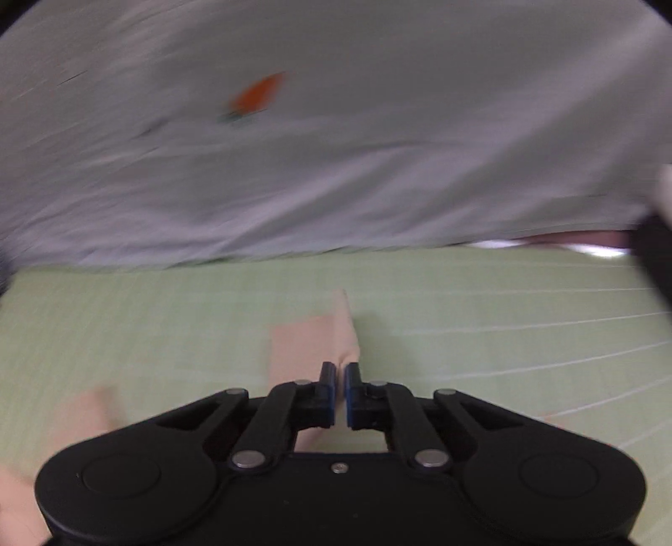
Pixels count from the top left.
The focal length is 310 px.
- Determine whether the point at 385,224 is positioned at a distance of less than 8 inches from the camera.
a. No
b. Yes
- a.
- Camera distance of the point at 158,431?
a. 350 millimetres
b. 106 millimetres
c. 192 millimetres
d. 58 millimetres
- d.
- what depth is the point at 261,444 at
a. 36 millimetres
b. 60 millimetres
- b.
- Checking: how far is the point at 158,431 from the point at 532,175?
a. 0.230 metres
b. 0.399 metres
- b.
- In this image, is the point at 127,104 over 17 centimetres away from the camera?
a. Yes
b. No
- a.
